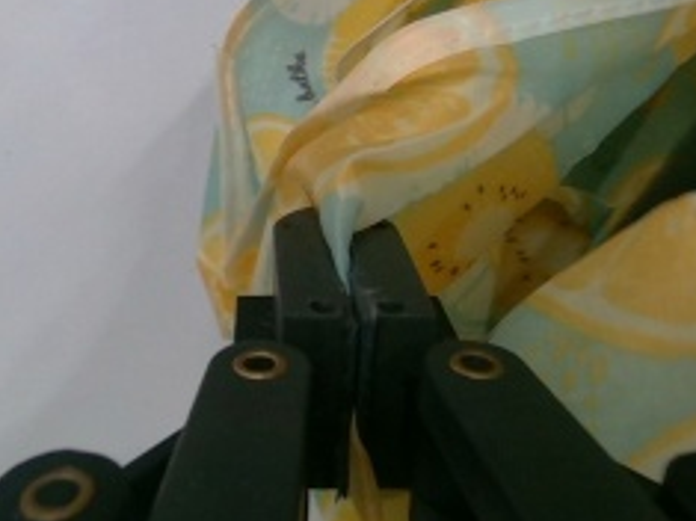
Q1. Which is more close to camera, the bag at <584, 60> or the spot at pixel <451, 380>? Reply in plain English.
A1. Comparing the bag at <584, 60> with the spot at pixel <451, 380>, the nearer to the camera is the spot at pixel <451, 380>.

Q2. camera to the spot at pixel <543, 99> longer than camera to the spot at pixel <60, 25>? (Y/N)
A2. N.

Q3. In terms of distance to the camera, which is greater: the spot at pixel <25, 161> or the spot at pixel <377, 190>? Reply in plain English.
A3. Between the spot at pixel <25, 161> and the spot at pixel <377, 190>, the object deeper in the scene is the spot at pixel <25, 161>.

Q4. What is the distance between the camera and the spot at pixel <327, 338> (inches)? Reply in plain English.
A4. Looking through the camera, the spot at pixel <327, 338> is about 3.2in away.

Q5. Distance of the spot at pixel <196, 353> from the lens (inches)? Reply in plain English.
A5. The scene depth at the spot at pixel <196, 353> is 7.6in.

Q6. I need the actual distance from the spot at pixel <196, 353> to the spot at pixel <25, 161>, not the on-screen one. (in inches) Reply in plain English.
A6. The distance from the spot at pixel <196, 353> to the spot at pixel <25, 161> is 4.3in.

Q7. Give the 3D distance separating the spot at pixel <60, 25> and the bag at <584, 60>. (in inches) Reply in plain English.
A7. The actual distance between the spot at pixel <60, 25> and the bag at <584, 60> is close to 9.3in.

